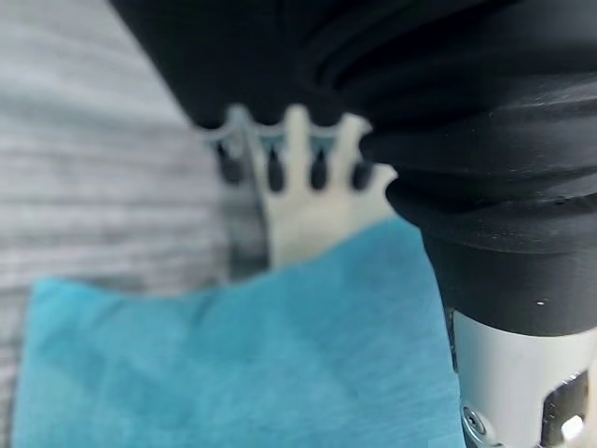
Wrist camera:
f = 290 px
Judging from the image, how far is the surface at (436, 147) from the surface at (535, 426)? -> around 9.4 cm
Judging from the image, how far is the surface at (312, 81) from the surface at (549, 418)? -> around 12.1 cm
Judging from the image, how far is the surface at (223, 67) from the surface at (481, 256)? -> around 8.7 cm
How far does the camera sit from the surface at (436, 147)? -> around 6.1 cm
